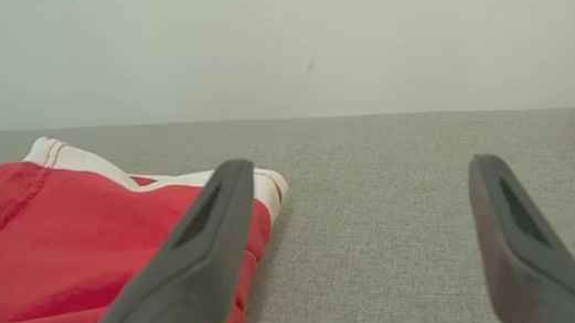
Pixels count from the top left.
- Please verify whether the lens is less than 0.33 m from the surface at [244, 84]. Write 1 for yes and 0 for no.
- 0
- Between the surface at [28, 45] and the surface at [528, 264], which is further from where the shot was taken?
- The farther one is the surface at [28, 45].
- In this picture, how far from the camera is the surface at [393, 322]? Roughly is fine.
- Estimated at 0.25 m.
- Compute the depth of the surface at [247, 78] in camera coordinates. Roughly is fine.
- Roughly 0.69 m from the viewpoint.
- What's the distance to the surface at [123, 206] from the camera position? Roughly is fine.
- Estimated at 0.28 m.
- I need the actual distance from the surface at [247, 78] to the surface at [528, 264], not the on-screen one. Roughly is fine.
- I get 0.62 m.
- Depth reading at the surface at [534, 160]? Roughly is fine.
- I'd say 0.37 m.
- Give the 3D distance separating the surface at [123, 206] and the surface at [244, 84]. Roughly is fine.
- Looks like 0.42 m.
